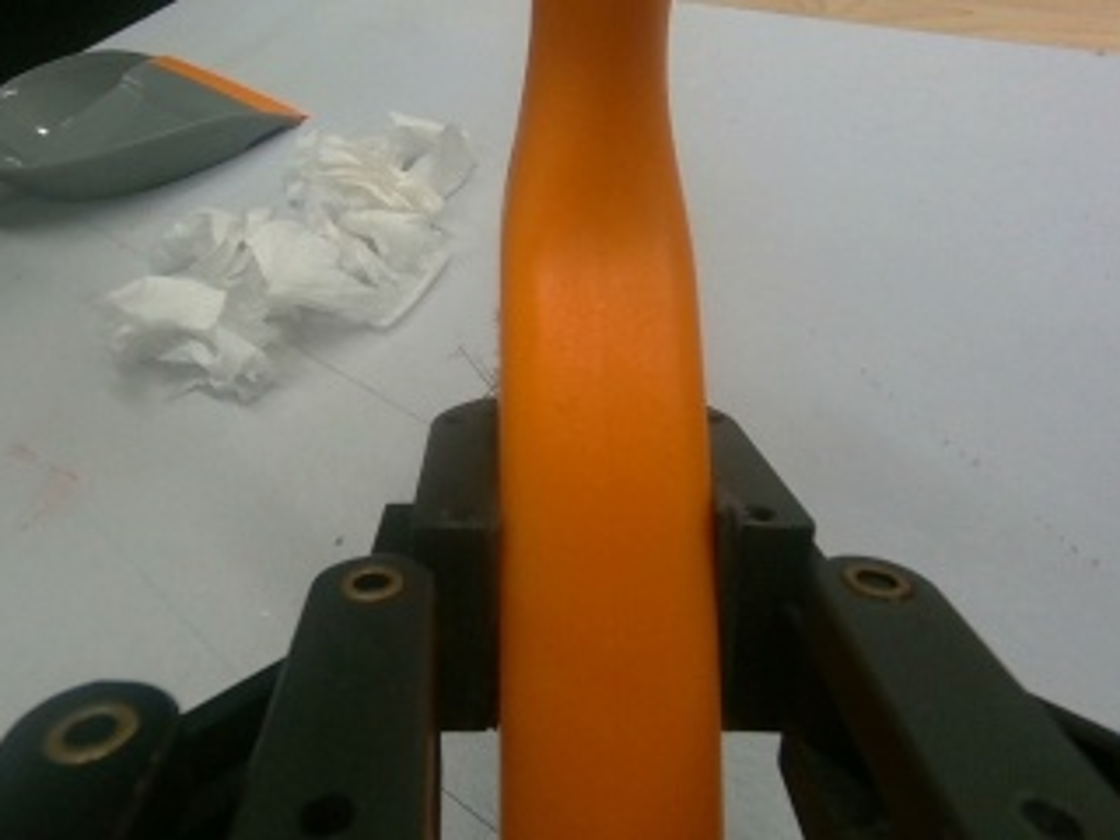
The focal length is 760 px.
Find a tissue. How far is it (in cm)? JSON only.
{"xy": [344, 260], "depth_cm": 28.5}
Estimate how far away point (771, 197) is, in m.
0.290
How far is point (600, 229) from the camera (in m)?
0.087
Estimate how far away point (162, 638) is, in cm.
21.5
